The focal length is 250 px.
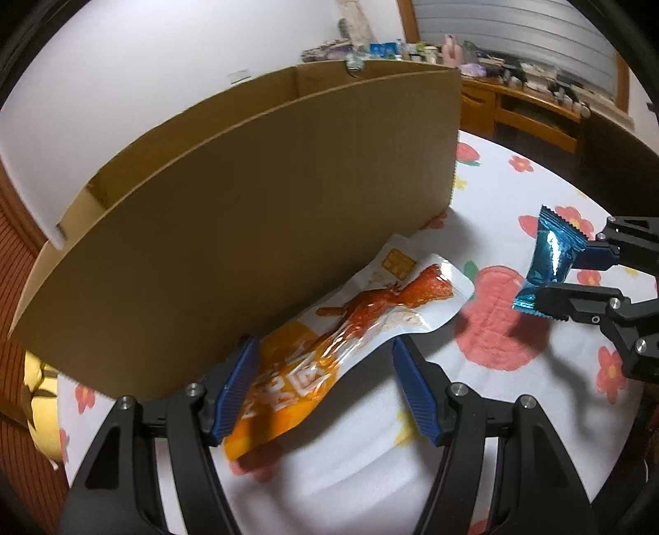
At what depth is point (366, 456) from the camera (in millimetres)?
107

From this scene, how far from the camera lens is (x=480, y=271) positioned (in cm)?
16.0

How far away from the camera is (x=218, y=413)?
6.7cm

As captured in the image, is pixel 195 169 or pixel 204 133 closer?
pixel 195 169

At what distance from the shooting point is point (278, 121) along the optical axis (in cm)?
7.7

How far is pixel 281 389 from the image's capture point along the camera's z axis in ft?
0.401

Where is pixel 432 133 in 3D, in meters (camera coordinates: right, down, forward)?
(0.063, -0.084, 0.127)

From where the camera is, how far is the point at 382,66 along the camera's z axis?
14.4cm

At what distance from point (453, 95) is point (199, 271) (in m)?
0.173

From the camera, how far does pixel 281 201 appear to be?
0.101 m

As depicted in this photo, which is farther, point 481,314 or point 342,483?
point 481,314

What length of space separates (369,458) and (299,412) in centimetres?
4.6

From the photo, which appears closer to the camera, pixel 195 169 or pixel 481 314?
pixel 195 169

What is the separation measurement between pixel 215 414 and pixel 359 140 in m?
0.123

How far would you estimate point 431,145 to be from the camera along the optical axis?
0.441 ft

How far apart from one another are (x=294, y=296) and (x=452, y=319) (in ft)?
0.328

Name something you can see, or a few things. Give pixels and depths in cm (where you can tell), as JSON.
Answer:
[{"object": "yellow plush toy", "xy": [37, 391]}, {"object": "blue packet", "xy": [552, 264]}, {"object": "open cardboard box", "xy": [255, 198], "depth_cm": 9.3}]

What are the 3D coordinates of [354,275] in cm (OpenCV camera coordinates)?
(1.8, 0.1, 16.6)
